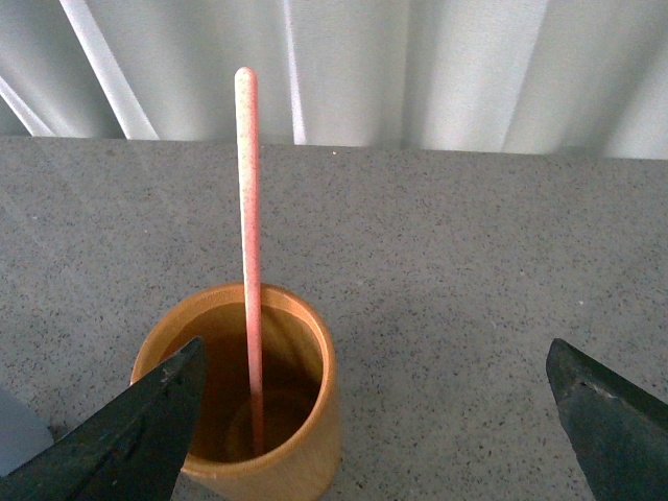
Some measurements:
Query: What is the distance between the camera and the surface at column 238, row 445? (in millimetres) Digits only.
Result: 252
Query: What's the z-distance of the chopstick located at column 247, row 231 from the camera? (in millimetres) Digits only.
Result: 165
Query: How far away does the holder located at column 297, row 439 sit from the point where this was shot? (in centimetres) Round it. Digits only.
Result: 15
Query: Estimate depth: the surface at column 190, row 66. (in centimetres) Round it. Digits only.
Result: 41
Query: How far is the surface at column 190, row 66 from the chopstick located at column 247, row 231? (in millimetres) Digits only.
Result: 322
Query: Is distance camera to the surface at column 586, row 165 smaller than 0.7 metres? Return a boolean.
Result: True
